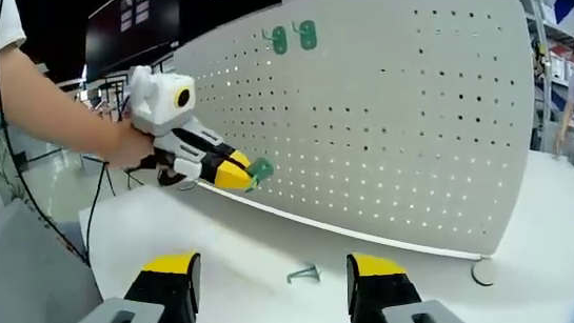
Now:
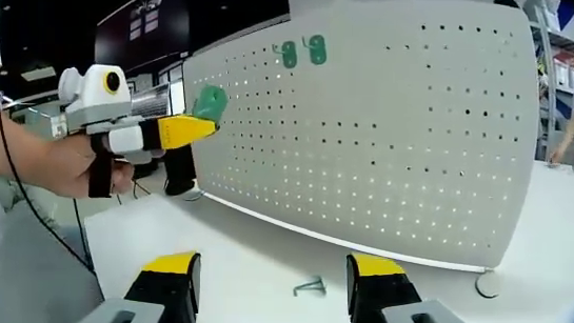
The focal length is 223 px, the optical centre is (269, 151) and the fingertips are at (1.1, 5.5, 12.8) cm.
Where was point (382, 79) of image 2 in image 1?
[374, 64]
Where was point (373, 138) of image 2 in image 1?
[365, 123]
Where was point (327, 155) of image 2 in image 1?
[318, 140]
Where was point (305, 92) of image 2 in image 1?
[296, 77]
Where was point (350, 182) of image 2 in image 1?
[342, 168]
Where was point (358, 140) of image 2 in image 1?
[350, 125]
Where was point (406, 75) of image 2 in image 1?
[398, 59]
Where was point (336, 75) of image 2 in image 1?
[327, 60]
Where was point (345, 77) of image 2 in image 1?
[337, 62]
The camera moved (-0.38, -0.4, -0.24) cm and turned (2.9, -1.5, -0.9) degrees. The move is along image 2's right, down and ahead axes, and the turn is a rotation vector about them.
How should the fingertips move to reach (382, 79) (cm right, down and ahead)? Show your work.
Match in image 1: (374, 64)
Lens distortion: too large to triangulate
Estimated depth ≈ 25.0 cm
Right of the camera ≈ 14.5 cm
Down from the camera ≈ -9.3 cm
Offset = (right, down, depth) - fingertips = (14.5, -9.3, 25.0) - (1.1, 5.5, 12.8) = (13.4, -14.8, 12.2) cm
Would closing now pinch that exact spot? no
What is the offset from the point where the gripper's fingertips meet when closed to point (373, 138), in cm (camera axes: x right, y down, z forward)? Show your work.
Match in image 1: (365, 123)
Lens distortion: small
Without the rotation = (365, 123) rotated by (-2.9, 1.5, 0.9) degrees = (372, 136)
Shift in y = 136 - 138 = -2 px, too small to triangulate
Estimated depth ≈ 27.8 cm
Right of the camera ≈ 13.9 cm
Down from the camera ≈ -1.8 cm
Offset = (right, down, depth) - fingertips = (13.9, -1.8, 27.8) - (1.1, 5.5, 12.8) = (12.8, -7.3, 15.0) cm
Would closing now pinch that exact spot? no
